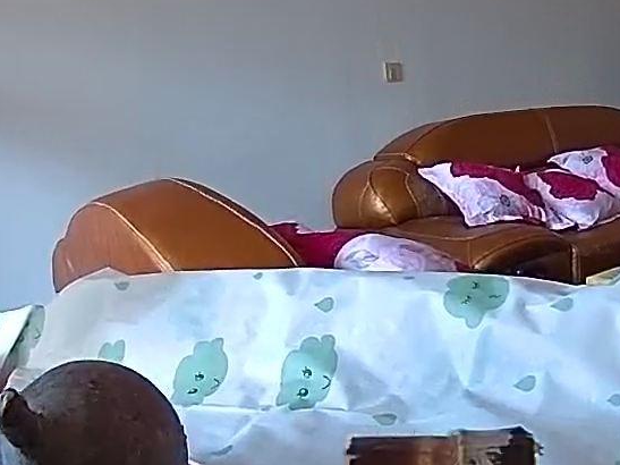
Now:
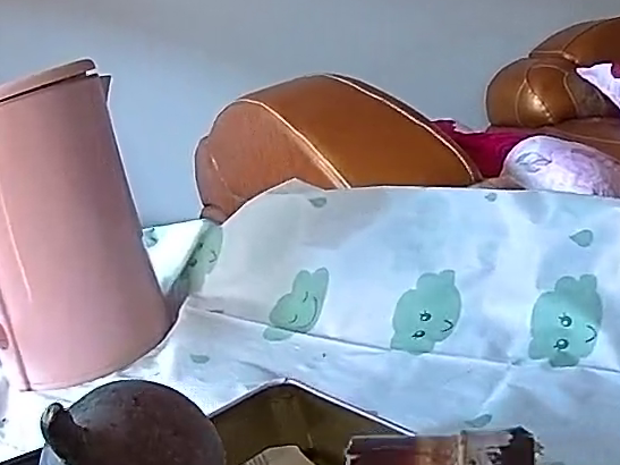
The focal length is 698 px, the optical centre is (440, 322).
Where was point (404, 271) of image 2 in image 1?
[184, 340]
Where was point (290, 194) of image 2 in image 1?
[101, 279]
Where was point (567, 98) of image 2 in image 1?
[408, 198]
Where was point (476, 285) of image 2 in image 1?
[241, 349]
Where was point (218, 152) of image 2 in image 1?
[71, 252]
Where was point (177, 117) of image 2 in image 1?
[37, 219]
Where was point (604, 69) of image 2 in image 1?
[444, 169]
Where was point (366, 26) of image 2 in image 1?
[217, 132]
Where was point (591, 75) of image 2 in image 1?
[431, 175]
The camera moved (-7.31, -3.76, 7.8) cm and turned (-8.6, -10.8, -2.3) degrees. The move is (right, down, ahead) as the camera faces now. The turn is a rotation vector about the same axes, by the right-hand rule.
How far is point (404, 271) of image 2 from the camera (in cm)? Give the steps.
In image 1: (184, 340)
Lens distortion: too large to triangulate
Depth by eye ≈ 46.1 cm
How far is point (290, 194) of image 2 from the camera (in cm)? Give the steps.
In image 1: (101, 279)
Lens distortion: too large to triangulate
Depth by eye ≈ 53.3 cm
